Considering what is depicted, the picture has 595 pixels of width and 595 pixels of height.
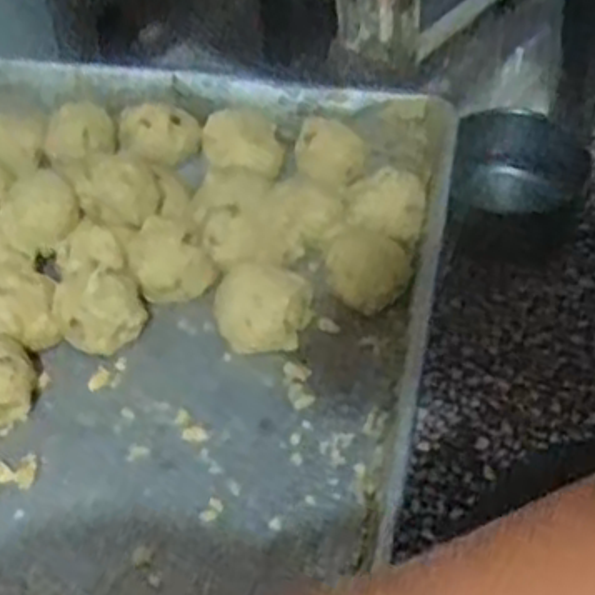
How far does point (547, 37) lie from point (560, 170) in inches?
5.52

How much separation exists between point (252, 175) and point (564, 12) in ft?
1.65

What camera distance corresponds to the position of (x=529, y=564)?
11.64 inches

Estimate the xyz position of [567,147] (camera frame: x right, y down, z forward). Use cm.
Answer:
(28.8, -16.0, 110.1)

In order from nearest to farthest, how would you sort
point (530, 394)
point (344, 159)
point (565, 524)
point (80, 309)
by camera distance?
1. point (565, 524)
2. point (80, 309)
3. point (344, 159)
4. point (530, 394)

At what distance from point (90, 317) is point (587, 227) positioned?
0.64 meters

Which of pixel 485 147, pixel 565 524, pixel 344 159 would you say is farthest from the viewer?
pixel 485 147

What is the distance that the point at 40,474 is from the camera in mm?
566

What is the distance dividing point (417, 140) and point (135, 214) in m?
0.20

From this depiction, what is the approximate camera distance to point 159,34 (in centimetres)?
133.7

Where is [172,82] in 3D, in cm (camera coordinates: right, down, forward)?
(-8.6, -14.9, 73.0)

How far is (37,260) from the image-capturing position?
2.152ft

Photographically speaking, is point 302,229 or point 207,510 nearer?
point 207,510

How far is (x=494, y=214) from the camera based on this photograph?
102.5 centimetres

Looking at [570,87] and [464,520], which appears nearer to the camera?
[464,520]

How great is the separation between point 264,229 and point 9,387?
0.17m

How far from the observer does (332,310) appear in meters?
0.63

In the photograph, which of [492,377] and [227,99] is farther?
[492,377]

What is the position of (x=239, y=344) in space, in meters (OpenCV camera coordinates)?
(-0.033, 0.026, 0.599)

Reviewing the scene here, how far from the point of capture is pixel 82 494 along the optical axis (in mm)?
554

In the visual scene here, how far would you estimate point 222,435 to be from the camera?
568mm

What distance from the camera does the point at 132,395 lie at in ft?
1.95

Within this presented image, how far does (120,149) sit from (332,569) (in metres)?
0.33
